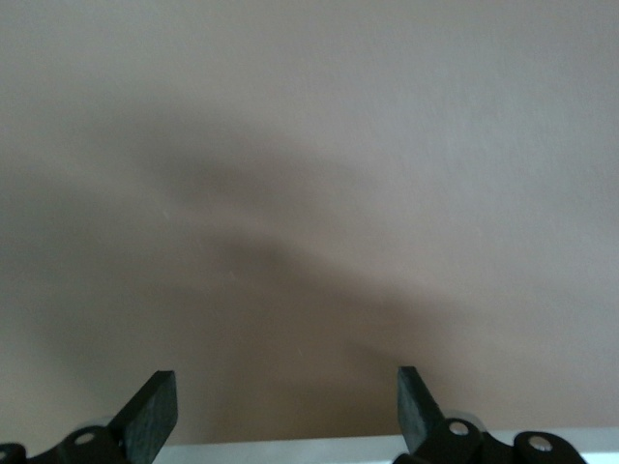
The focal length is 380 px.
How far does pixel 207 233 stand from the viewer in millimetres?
263

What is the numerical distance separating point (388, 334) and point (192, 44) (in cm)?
23.5

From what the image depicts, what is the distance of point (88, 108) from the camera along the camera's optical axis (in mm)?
247

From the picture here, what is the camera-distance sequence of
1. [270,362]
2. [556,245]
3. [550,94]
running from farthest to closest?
1. [270,362]
2. [556,245]
3. [550,94]

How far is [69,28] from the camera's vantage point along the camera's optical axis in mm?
235

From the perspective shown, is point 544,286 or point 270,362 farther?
point 270,362

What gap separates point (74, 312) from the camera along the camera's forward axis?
0.288 m

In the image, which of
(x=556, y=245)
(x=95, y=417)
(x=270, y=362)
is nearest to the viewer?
(x=556, y=245)

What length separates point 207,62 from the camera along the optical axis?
234 mm

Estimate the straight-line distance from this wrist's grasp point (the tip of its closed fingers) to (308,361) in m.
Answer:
0.124

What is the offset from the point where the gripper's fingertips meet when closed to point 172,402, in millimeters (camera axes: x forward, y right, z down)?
(-17, -45, 4)

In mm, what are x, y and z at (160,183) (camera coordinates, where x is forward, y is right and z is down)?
(256, -105, -36)

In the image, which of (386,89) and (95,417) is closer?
(386,89)

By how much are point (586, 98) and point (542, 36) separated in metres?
0.046

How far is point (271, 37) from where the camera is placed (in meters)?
0.228

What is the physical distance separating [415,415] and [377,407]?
0.187m

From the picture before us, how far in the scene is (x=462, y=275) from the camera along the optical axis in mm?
258

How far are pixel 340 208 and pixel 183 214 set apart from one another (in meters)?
0.110

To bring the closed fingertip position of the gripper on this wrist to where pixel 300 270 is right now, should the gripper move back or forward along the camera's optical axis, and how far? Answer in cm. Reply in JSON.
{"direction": "forward", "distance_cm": 10.1}

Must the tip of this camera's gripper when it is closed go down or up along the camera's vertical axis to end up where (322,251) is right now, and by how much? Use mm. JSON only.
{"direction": "up", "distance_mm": 51}

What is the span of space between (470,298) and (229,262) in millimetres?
172

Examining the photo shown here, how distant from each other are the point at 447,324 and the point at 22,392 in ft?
1.143

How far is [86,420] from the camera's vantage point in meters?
0.314

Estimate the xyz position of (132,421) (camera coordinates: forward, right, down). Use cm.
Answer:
(11.5, -5.5, 5.7)

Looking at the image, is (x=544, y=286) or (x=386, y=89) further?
(x=544, y=286)

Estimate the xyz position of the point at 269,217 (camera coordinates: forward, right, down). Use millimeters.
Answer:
(257, -30, -12)

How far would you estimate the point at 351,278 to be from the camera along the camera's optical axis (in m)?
0.264
